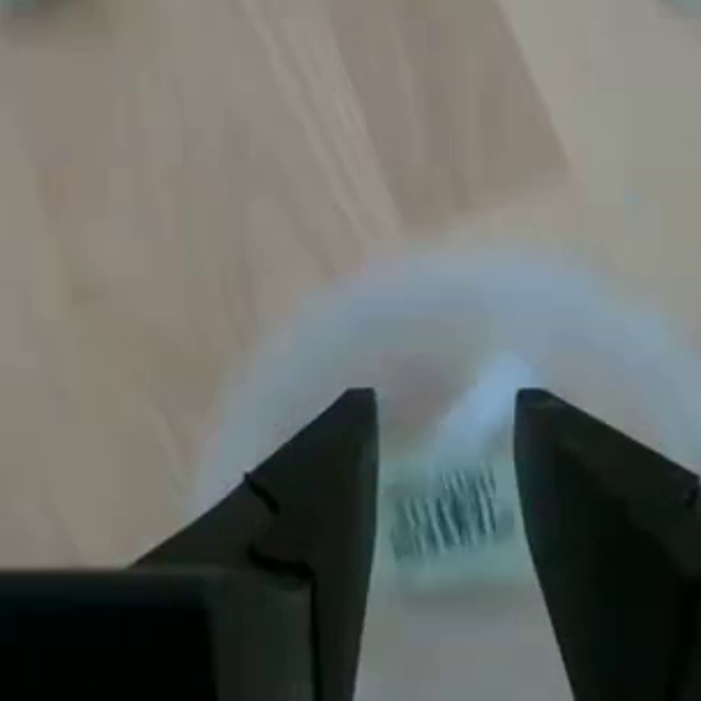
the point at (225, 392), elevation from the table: 0.000 metres.
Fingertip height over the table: 0.095 metres.
